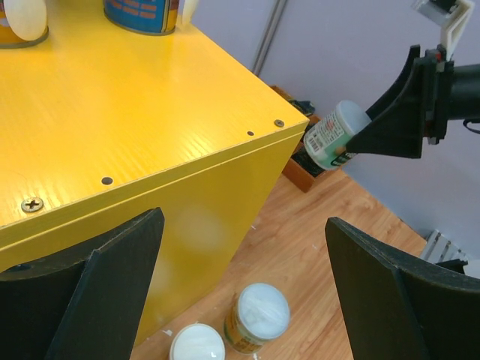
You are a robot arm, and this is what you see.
<question>A rangefinder aimed at the yellow-orange can located at (x=35, y=16) accidentally measured the white-lidded can located at (x=325, y=140) instead. Is the resulting reading for the yellow-orange can located at (x=35, y=16) too high or too low?</question>
<answer>Too high.</answer>
<question>If an object sitting exactly at the photo's centre swapped places with the yellow-orange can located at (x=35, y=16), which way would that object move, right or left?</question>
<answer>Left.</answer>
<question>Applying a synthetic depth-of-field filter focused right near the lens, which would lose less detail, the white-lidded can located at (x=325, y=140) or the yellow-orange can located at (x=35, y=16)?</question>
<answer>The yellow-orange can.</answer>
<question>To decrease the gap between the white-lidded can located at (x=325, y=140) and the yellow-orange can located at (x=35, y=16) by moving only the white-lidded can located at (x=325, y=140), do I sweep it right or left in the image?</question>
<answer>Left.</answer>
<question>Suppose the white-lidded can located at (x=325, y=140) gets flicked horizontally so it crosses the whole picture before leaving. Does it go right or left?</question>
<answer>Left.</answer>
